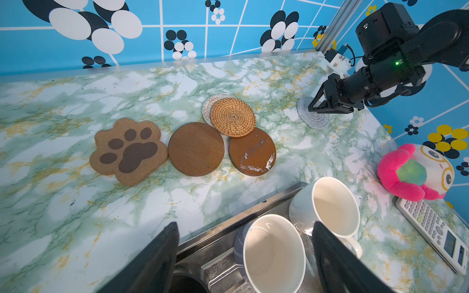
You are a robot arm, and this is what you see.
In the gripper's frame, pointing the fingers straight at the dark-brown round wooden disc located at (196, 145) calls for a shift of 9 centimetres left and 8 centimetres down.
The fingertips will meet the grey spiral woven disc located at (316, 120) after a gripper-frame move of 21 centimetres right, 8 centimetres down and 37 centimetres forward.
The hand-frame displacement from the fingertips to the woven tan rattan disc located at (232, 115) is 2 centimetres left, 5 centimetres down and 31 centimetres forward.
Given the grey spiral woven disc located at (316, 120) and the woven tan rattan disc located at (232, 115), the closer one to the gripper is the woven tan rattan disc.
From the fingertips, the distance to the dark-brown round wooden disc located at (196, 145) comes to 26 centimetres.
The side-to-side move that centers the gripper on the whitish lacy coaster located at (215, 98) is 7 centimetres left.
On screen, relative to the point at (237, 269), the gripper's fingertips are higher.
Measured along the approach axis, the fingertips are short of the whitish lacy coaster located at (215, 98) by 34 centimetres.
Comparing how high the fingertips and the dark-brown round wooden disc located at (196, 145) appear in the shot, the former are lower.
